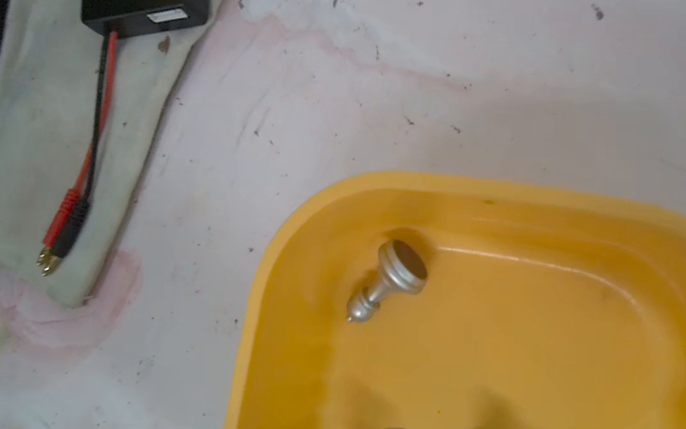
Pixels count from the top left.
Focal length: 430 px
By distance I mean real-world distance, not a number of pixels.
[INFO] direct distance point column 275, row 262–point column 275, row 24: 14.7 cm.
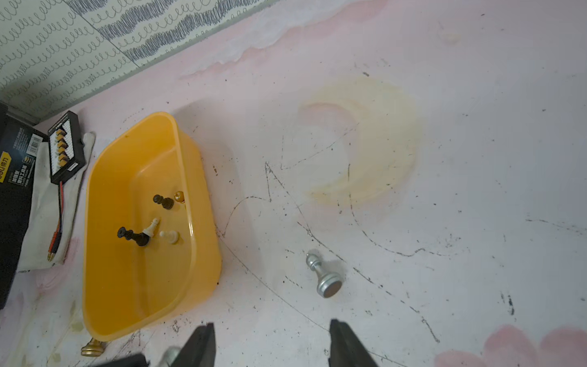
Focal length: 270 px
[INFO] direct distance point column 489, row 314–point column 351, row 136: 18.8 cm.
